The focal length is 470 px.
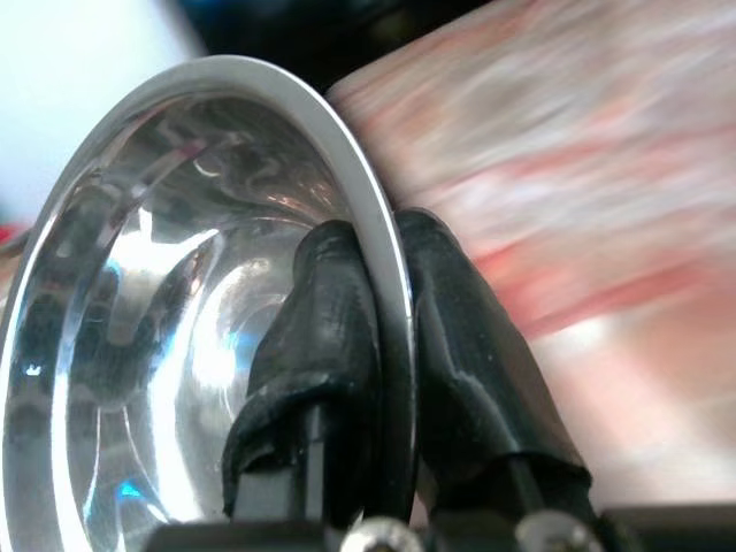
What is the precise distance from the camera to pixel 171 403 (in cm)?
14.5

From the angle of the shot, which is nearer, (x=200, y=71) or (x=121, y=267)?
(x=200, y=71)

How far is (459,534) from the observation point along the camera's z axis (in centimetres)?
5.7

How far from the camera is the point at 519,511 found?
64 mm

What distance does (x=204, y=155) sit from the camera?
0.416 ft

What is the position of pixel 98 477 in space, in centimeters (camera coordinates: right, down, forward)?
(-8.3, 6.4, 14.3)

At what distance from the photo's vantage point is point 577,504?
2.61 inches

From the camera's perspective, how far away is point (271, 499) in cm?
6.6

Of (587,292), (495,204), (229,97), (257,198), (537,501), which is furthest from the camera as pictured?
(495,204)

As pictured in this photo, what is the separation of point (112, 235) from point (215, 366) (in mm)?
55

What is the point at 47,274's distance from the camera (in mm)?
148

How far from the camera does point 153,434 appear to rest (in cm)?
14.5

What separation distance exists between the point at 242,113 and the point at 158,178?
0.160 feet

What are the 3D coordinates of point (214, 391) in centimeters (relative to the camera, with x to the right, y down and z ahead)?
(-4.6, 3.6, 13.8)

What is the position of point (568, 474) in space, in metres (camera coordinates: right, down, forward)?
(0.030, 0.030, 0.069)

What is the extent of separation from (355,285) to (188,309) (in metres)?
0.101

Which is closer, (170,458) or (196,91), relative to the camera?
(196,91)

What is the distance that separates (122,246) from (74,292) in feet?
0.075

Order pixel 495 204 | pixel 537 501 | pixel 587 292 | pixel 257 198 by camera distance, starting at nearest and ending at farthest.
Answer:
pixel 537 501 → pixel 257 198 → pixel 587 292 → pixel 495 204

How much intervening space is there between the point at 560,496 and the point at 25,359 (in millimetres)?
160

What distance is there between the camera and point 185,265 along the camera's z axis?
0.148 m

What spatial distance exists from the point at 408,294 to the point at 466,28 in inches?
34.13

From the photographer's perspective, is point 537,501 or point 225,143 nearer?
point 537,501
